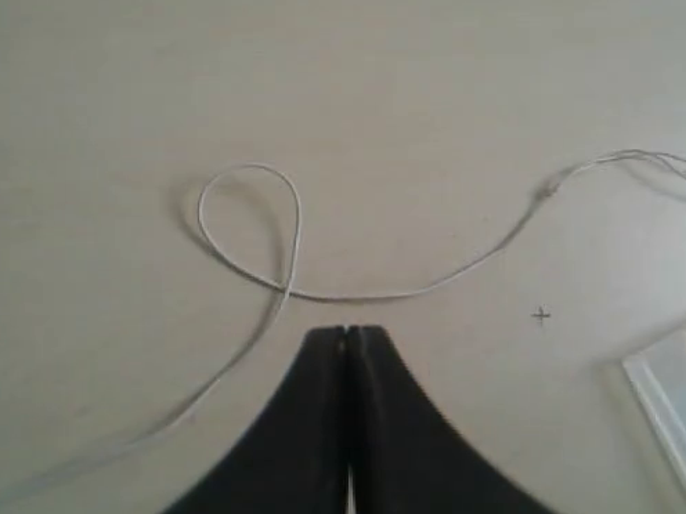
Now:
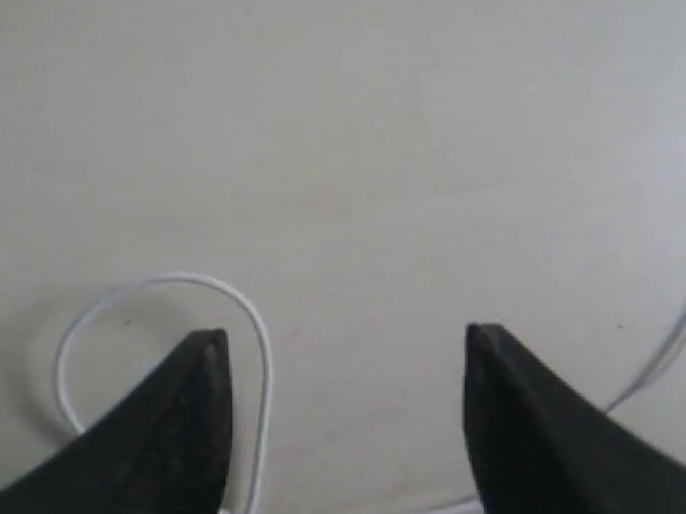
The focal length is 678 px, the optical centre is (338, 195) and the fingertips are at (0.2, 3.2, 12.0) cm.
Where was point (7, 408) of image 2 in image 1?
[174, 225]
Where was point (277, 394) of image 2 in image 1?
[304, 228]
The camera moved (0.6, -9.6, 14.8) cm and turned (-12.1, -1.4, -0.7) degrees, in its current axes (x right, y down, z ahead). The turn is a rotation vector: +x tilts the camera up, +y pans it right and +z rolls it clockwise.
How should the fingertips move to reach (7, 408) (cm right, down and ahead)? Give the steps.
Same point in image 1: (174, 225)
Lens distortion: small
Without the rotation = (174, 225) rotated by (12.1, 1.4, 0.7) degrees = (190, 79)
Parallax in y = 79 − 408 = -329 px
Pixels from centre = 79 − 195 = -116 px
Depth = (focal length × move down − pixels from centre × move ahead) ÷ parallax = (678 × (-9.6) − (-116) × 14.8) ÷ (-329) = (-6508.8 − (-1716.8)) ÷ (-329) = -4792 ÷ (-329) = 14.6 cm
Right of the camera ≈ -7.0 cm
Down from the camera ≈ 4.5 cm
Offset = (right, down, depth) − fingertips = (-7.0, 4.5, 14.6) − (0.2, 3.2, 12.0) = (-7.2, 1.3, 2.6) cm
Would closing now pinch that exact spot? no
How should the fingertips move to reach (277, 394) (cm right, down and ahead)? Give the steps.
Same point in image 1: (304, 228)
Lens distortion: small
Without the rotation = (304, 228) rotated by (12.1, 1.4, 0.7) degrees = (321, 84)
Parallax in y = 84 − 394 = -310 px
Pixels from centre = 84 − 195 = -111 px
Depth = (focal length × move down − pixels from centre × move ahead) ÷ parallax = (678 × (-9.6) − (-111) × 14.8) ÷ (-310) = (-6508.8 − (-1642.8)) ÷ (-310) = -4866 ÷ (-310) = 15.7 cm
Right of the camera = (x − centre x) × depth ÷ focal length = (277 − 338) × 15.7 ÷ 678 = -1.4 cm
Down from the camera = (y − centre y) × depth ÷ focal length = (394 − 195) × 15.7 ÷ 678 = 4.6 cm
Offset = (right, down, depth) − fingertips = (-1.4, 4.6, 15.7) − (0.2, 3.2, 12.0) = (-1.6, 1.4, 3.7) cm
Would closing now pinch that exact spot? no
